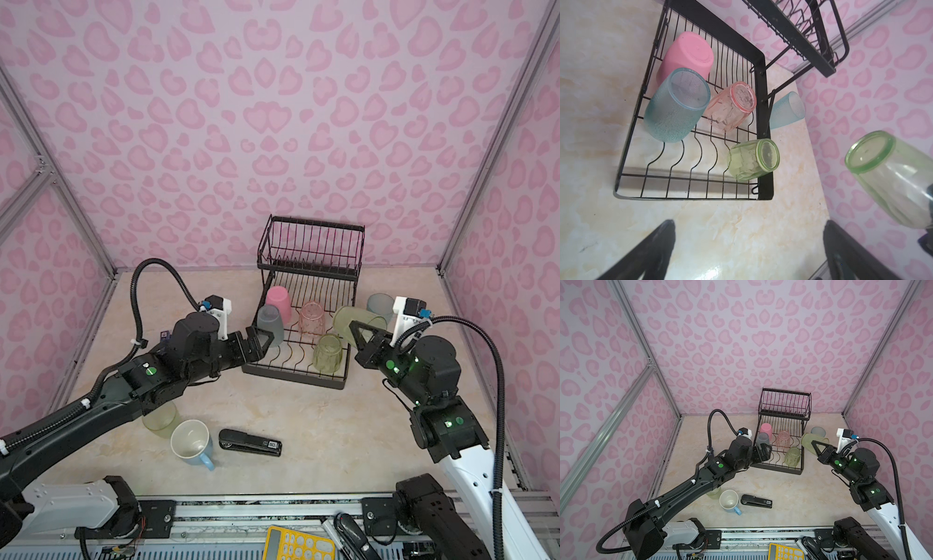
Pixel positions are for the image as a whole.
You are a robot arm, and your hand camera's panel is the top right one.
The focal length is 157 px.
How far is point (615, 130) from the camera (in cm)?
25.9
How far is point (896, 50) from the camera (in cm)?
52.2
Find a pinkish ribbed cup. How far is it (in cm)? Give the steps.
Position in the image: (731, 106)
Edges: (712, 124), (751, 87)
Size in pixels = √((751 − 712)² + (124 − 87)²) = 54 px
Real size ≈ 11.1 cm
Depth = focal length × real size / size in pixels = 157 × 11.1 / 54 = 32.3 cm
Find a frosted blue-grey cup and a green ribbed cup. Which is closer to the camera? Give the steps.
Frosted blue-grey cup: pixel (677, 106), depth ≈ 20.0 cm
Green ribbed cup: pixel (753, 159), depth ≈ 30.0 cm
Comparison: 20.0 < 30.0
Answer: frosted blue-grey cup
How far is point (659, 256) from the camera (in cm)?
8.0
